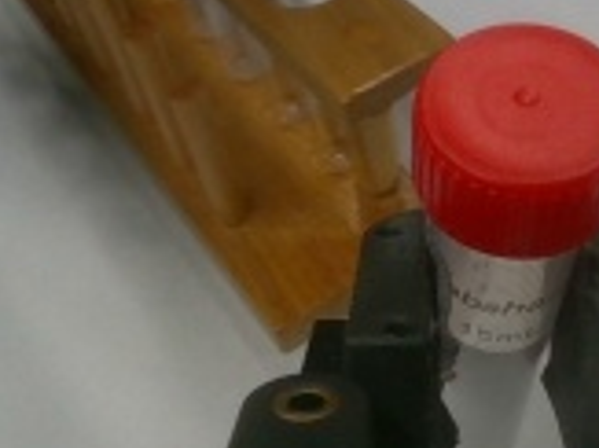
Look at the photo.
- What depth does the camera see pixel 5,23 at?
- About 14.5 inches from the camera.
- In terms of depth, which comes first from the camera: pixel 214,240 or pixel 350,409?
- Pixel 350,409 is in front.
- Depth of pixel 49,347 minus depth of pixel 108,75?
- Around -2.2 inches, I think.
